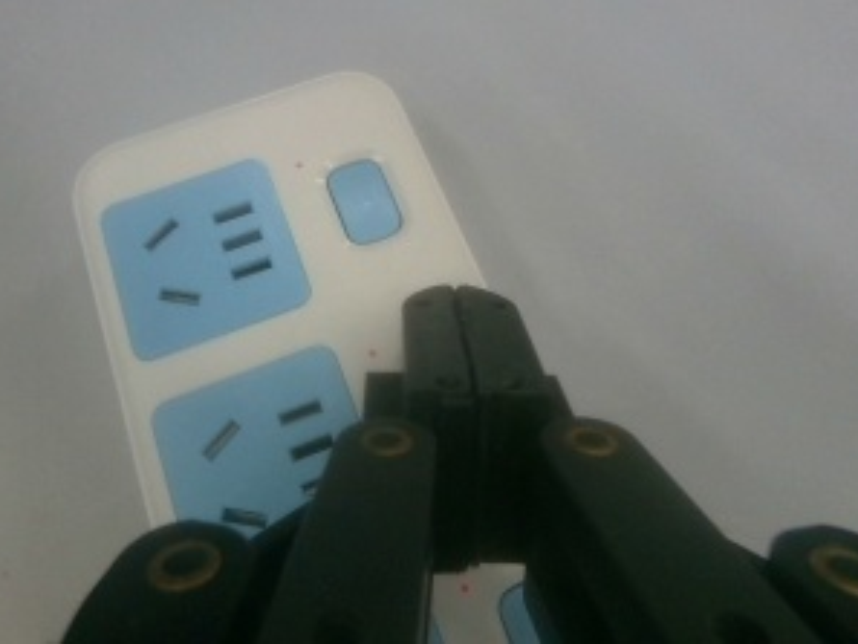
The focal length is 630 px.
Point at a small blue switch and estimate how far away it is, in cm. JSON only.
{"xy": [365, 200], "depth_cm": 12.6}
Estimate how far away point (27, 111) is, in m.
0.17
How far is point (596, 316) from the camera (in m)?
0.15
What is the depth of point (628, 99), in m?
0.17
